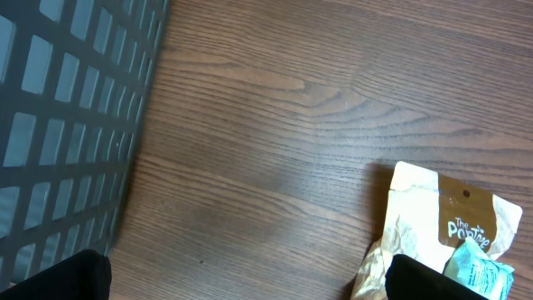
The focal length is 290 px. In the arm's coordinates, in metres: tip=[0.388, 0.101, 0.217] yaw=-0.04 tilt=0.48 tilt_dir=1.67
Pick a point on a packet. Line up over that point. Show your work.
Packet: at (444, 211)
Spot straight below the gripper: (257, 198)
Error right in the image ≈ 0.166 m
Error up in the image ≈ -0.004 m
Image right, in the arm's axes = (cos(yaw), sin(yaw)) = (cos(-0.04), sin(-0.04)) = (0.999, -0.040)
Image up, in the arm's axes = (-sin(yaw), cos(yaw)) = (0.040, 0.999)
Move = error right × image right + error up × image up = 0.166 × (0.999, -0.040) + (-0.004) × (0.040, 0.999) = (0.166, -0.011) m
Target = tip + move = (0.388, 0.101) + (0.166, -0.011) = (0.554, 0.090) m
Distance to move = √(0.166² + (-0.011)²) = 0.166 m
Lined up before moving (within 0.02 m)? 0.166 ≥ 0.02, so no
